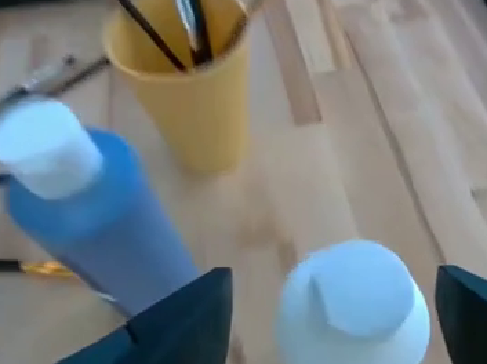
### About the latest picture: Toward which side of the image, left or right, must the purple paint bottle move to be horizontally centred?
Right

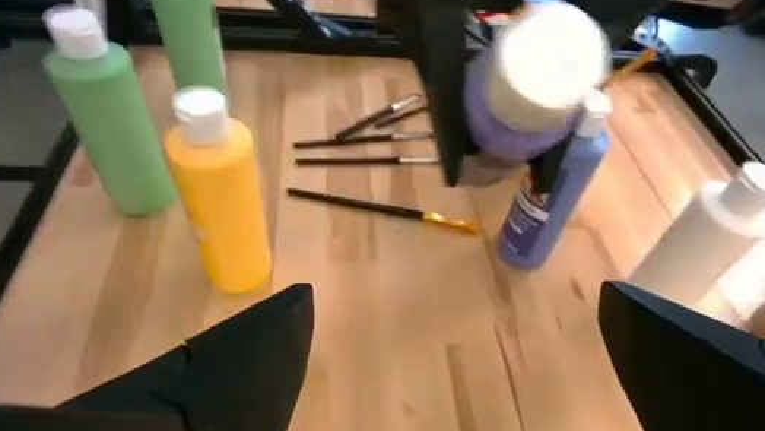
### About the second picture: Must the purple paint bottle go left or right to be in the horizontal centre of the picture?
Left

